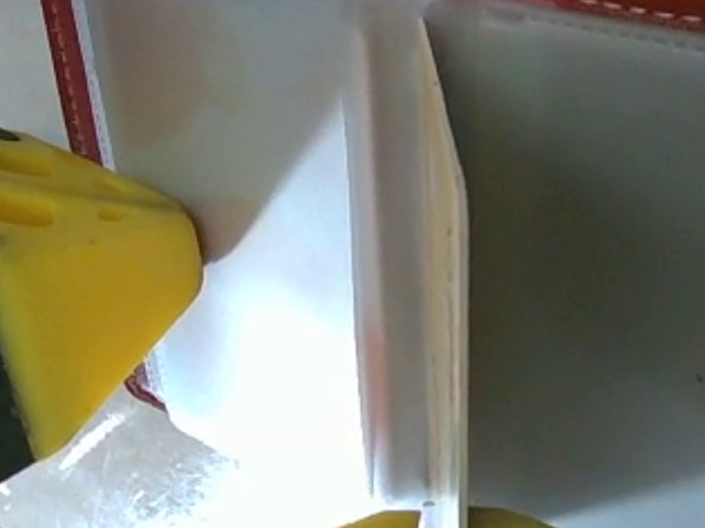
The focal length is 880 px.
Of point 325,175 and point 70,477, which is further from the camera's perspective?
point 70,477

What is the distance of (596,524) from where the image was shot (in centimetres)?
12.7

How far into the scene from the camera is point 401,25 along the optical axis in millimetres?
113

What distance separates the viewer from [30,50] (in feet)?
0.591

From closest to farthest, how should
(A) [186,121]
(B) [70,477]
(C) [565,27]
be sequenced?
(C) [565,27], (A) [186,121], (B) [70,477]

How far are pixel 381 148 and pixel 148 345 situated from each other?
5.4 centimetres

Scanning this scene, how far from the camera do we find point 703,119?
92 millimetres

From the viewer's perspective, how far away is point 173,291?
14.9 cm

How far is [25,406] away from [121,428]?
0.326ft

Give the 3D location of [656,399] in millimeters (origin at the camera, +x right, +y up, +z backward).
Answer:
(39, -18, -111)

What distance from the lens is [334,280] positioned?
0.450 feet

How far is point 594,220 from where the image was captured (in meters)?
0.107

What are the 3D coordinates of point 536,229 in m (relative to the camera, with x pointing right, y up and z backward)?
(0.024, 0.005, -0.113)

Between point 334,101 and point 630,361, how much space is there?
0.052 m

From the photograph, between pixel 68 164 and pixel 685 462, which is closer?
pixel 685 462

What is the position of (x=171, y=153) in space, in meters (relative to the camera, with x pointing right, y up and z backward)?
(-0.030, 0.019, -0.150)

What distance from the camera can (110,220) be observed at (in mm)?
144

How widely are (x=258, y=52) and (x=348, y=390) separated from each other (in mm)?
57

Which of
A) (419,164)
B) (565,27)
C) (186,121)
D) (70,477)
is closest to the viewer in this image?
(565,27)

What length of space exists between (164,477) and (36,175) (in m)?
0.097

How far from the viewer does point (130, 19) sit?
0.468ft

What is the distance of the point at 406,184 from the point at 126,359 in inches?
2.14

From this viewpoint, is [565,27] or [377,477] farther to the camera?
[377,477]
